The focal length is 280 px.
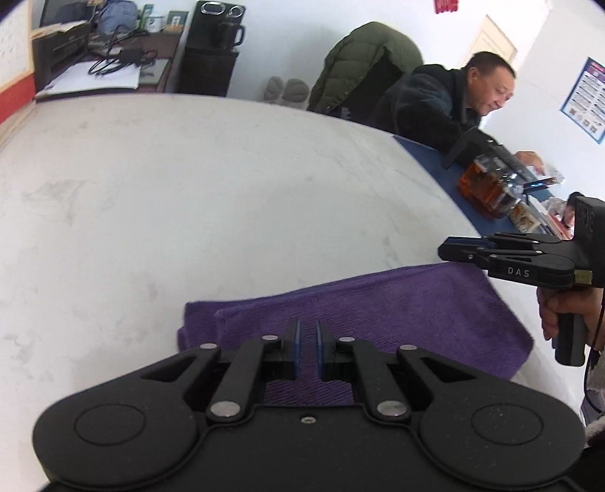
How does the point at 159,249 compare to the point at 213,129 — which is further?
the point at 213,129

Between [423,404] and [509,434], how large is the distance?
0.029 m

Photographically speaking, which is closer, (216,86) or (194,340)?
(194,340)

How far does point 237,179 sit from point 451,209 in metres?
0.356

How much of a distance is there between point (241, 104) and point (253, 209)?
282 millimetres

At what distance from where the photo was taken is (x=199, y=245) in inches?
8.18

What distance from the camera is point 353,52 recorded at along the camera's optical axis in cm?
101.1

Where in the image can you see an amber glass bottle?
[480,186]

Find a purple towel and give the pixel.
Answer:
(378, 310)

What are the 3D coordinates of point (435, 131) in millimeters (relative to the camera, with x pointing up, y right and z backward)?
(361, 351, -672)

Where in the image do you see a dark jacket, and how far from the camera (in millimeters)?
(424, 106), 682 millimeters

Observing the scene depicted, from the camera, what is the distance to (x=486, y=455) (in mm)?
39

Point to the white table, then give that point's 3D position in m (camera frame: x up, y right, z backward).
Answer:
(189, 189), at (0.067, -0.113, -0.244)

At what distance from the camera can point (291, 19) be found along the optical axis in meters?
1.315

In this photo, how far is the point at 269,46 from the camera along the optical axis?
4.662 ft

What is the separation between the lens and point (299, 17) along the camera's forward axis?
1316 millimetres

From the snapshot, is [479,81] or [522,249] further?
[479,81]

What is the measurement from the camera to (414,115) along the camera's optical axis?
710 mm

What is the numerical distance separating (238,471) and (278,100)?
2.072m

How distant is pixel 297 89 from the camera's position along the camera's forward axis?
169.7 cm

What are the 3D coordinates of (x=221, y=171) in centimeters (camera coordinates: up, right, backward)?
(9.4, -9.2, -27.8)
